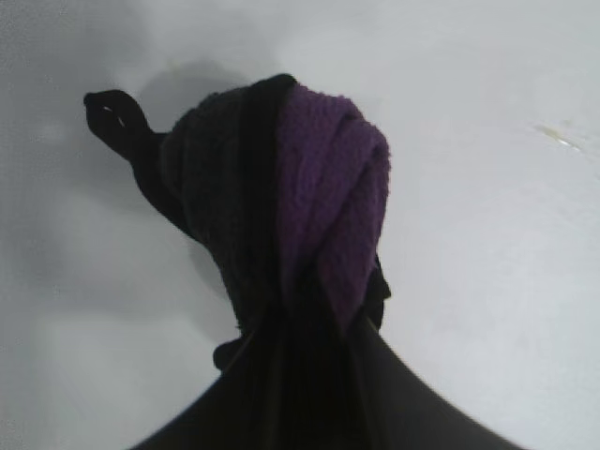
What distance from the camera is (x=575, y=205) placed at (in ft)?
0.671

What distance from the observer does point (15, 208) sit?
0.683 ft

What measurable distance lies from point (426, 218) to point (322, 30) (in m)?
0.090

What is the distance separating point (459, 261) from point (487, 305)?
0.89 inches

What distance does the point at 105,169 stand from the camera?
0.678 feet

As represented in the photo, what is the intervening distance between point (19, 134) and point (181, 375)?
4.89 inches

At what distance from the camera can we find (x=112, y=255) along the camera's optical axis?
0.209 metres

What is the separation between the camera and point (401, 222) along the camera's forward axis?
8.10 inches

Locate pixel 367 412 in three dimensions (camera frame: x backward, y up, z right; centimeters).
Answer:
(-7.3, -3.0, 1.0)

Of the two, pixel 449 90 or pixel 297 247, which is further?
pixel 449 90

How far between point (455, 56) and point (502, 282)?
0.097 m

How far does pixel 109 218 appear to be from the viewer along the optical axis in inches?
8.19

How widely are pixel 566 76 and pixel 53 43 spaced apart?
213 mm

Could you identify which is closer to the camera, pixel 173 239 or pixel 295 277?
pixel 295 277

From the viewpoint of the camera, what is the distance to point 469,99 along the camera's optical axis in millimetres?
202

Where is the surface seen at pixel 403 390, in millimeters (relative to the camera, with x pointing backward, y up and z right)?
(-79, -29, 16)

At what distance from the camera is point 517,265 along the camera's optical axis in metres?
0.206

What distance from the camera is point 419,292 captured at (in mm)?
207

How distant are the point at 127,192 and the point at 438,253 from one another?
136mm

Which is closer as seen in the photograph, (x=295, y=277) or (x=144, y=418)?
(x=295, y=277)

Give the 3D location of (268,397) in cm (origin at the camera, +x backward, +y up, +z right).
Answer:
(-7.8, -2.9, -0.6)
